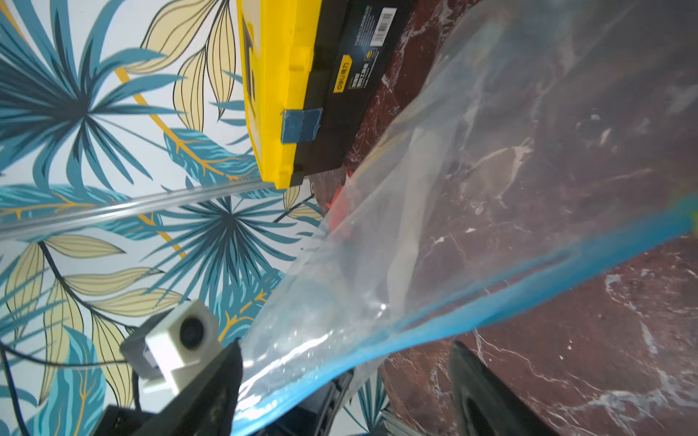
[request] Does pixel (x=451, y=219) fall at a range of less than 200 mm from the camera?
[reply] No.
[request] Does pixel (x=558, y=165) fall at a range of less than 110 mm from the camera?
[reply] No.
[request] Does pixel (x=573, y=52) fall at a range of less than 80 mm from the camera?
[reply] No.
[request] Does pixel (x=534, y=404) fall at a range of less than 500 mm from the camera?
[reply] Yes.
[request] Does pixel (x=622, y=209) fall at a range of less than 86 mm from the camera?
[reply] No.
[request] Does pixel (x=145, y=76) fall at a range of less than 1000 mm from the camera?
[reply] Yes.
